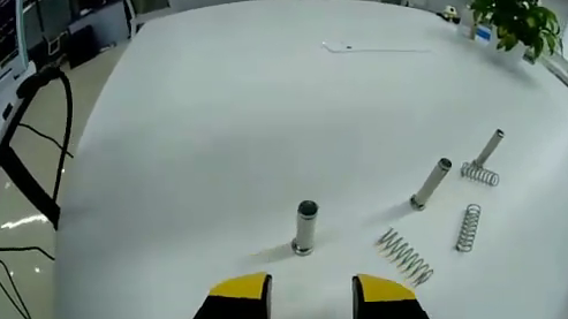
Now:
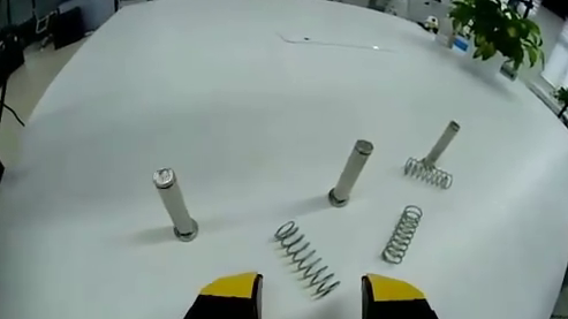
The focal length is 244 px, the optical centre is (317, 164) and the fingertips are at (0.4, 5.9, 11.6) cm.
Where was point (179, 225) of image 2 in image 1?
[303, 243]
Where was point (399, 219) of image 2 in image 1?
[464, 216]
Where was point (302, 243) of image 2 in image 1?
[401, 243]
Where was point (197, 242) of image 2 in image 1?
[313, 255]
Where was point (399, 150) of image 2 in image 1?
[451, 152]
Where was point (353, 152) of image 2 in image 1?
[435, 169]
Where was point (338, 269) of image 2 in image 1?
[427, 260]
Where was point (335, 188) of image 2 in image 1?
[416, 195]
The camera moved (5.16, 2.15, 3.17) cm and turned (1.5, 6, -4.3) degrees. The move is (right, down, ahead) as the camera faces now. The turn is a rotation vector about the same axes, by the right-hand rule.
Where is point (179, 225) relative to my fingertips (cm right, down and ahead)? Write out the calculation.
Match in image 1: (303, 243)
Lens distortion: too large to triangulate
Depth ≈ 12.5 cm
Right of the camera ≈ -8.2 cm
Down from the camera ≈ 3.6 cm
From the fingertips = (right, down, depth) - fingertips = (-8.2, 3.6, 12.5) - (0.4, 5.9, 11.6) = (-8.6, -2.3, 0.9) cm
Between the fingers? no
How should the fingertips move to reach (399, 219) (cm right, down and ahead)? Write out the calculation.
Match in image 1: (464, 216)
Lens distortion: too large to triangulate
Depth ≈ 18.8 cm
Right of the camera ≈ 6.7 cm
Down from the camera ≈ 4.5 cm
From the fingertips = (right, down, depth) - fingertips = (6.7, 4.5, 18.8) - (0.4, 5.9, 11.6) = (6.3, -1.4, 7.2) cm
Between the fingers? no
